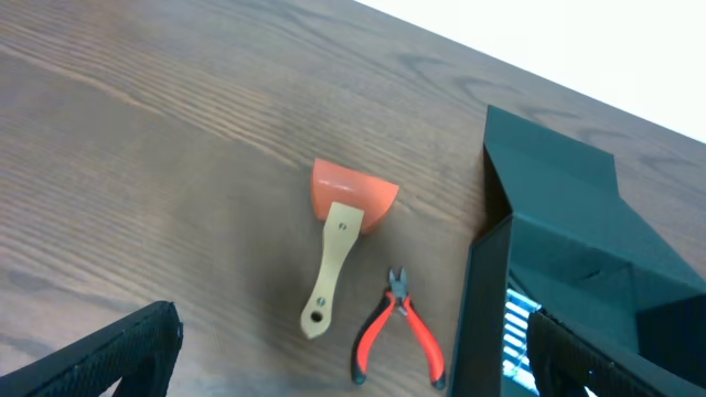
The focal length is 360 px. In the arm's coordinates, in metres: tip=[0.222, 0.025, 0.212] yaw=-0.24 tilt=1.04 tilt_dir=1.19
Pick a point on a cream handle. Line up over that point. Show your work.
Cream handle: at (344, 220)
Where the gripper would land: (289, 391)
Gap right in the image ≈ 0.037 m
Gap up in the image ≈ 0.148 m
Image right, in the arm's axes = (cos(yaw), sin(yaw)) = (cos(-0.24), sin(-0.24)) = (0.971, -0.238)
Image up, in the arm's axes = (-sin(yaw), cos(yaw)) = (0.238, 0.971)
Move = gap right × image right + gap up × image up = 0.037 × (0.971, -0.238) + 0.148 × (0.238, 0.971) = (0.071, 0.135) m
Goal = tip + move = (0.222, 0.025) + (0.071, 0.135) = (0.293, 0.160) m
Distance to move = √(0.071² + 0.135²) = 0.153 m
Lined up to begin with (within 0.02 m)? 0.153 ≥ 0.02, so no
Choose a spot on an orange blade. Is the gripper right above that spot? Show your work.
Orange blade: at (342, 185)
Where the gripper would land: (289, 391)
Gap right in the image ≈ 0.034 m
Gap up in the image ≈ 0.190 m
Image right, in the arm's axes = (cos(yaw), sin(yaw)) = (cos(-0.24), sin(-0.24)) = (0.971, -0.238)
Image up, in the arm's axes = (-sin(yaw), cos(yaw)) = (0.238, 0.971)
Move = gap right × image right + gap up × image up = 0.034 × (0.971, -0.238) + 0.190 × (0.238, 0.971) = (0.078, 0.176) m
Goal = tip + move = (0.222, 0.025) + (0.078, 0.176) = (0.300, 0.201) m
Distance to move = √(0.078² + 0.176²) = 0.193 m
Lined up (within 0.02 m)? 0.193 ≥ 0.02, so no
